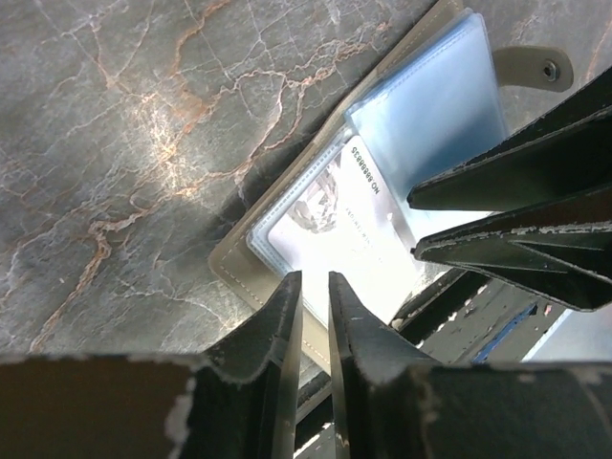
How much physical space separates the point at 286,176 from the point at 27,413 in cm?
12.9

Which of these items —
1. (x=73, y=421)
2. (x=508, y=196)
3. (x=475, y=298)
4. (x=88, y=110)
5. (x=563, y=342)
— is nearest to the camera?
(x=73, y=421)

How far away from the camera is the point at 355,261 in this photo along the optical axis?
0.590 feet

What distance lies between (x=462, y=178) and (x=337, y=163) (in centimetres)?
5.5

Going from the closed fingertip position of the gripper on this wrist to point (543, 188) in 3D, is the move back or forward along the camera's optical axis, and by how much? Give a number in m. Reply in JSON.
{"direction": "forward", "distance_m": 0.020}

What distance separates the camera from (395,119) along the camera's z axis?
17.0 centimetres

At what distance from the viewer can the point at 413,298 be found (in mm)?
234

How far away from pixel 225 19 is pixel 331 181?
0.066 m

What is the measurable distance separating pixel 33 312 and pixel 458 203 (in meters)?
0.162

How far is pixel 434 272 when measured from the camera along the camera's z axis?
0.774ft

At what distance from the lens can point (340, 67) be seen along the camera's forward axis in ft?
0.522

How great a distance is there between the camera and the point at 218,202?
5.69 inches

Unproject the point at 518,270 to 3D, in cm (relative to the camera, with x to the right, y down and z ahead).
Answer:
(9.0, 1.7, 17.1)

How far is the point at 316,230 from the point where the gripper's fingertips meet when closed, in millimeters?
22

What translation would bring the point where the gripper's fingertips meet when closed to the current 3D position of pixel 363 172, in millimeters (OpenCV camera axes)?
(20, -42, 19)

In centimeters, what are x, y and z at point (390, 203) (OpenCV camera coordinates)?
(3.8, -1.2, 18.4)

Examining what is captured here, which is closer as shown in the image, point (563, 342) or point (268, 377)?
point (268, 377)

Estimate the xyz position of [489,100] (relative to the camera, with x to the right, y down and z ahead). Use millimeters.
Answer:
(85, -60, 189)

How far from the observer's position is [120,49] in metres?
0.114

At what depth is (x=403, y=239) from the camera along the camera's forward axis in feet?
0.645

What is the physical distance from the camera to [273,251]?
0.505ft

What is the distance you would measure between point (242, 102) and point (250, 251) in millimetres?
53

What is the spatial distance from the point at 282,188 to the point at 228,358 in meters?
0.088

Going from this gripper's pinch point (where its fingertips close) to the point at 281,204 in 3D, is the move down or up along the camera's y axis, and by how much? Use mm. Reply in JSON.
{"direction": "up", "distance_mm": 28}

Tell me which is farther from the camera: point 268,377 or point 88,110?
point 88,110

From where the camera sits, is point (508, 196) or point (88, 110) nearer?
point (88, 110)

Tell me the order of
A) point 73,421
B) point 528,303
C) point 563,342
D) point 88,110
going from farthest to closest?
point 563,342, point 528,303, point 88,110, point 73,421
